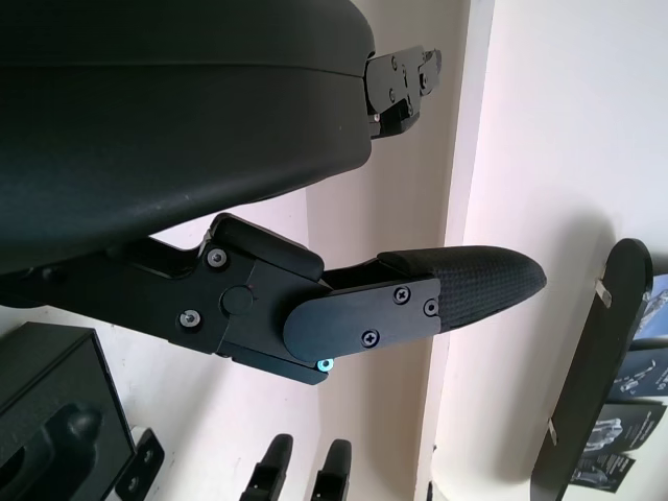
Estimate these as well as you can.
**Say the depth of the surface at (526, 51).
1) 214 millimetres 2) 611 millimetres 3) 361 millimetres**
2)

**Find the real distance, not the image one, between the surface at (526, 51) and the surface at (504, 71).
1) 26 millimetres 2) 90 millimetres 3) 39 millimetres 4) 59 millimetres**
3)

**What's the distance from my viewpoint to the surface at (504, 71)?
1) 255 millimetres 2) 399 millimetres 3) 624 millimetres**
3)

**Give the depth of the surface at (566, 22) relative to the camera.
1) 297 millimetres 2) 1183 millimetres 3) 593 millimetres**
3)

